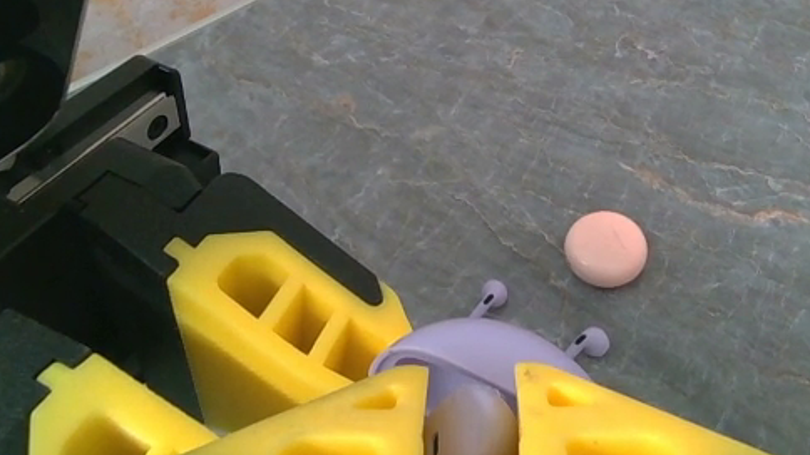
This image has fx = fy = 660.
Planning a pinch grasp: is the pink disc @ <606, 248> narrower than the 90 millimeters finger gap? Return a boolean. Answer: True
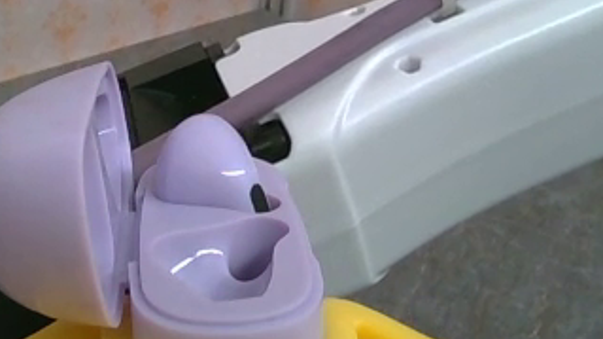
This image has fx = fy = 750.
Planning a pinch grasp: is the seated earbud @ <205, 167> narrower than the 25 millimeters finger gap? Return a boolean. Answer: True
